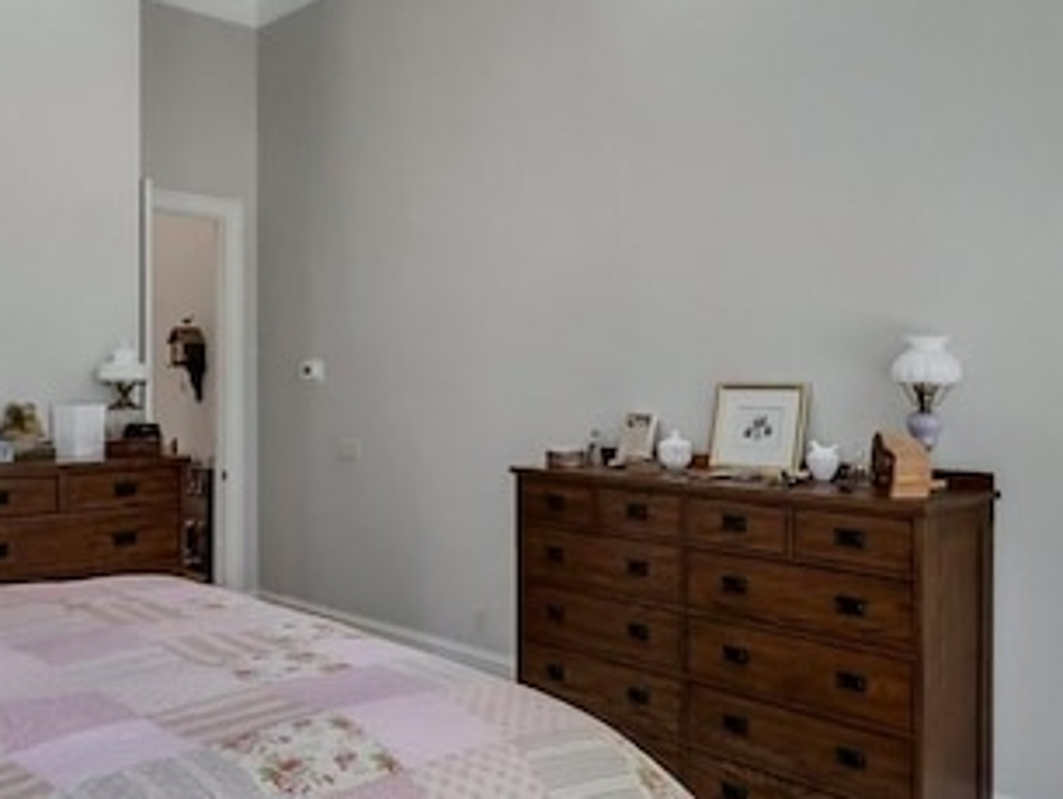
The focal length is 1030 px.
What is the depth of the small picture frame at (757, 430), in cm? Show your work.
Endpoints: (710, 430), (805, 430)
True size ≈ 31.2 cm
Apparent size = 805 - 710 = 95 px
Distance = focal length × true size / apparent size = 1030 × 31.2 / 95 = 338.3 cm
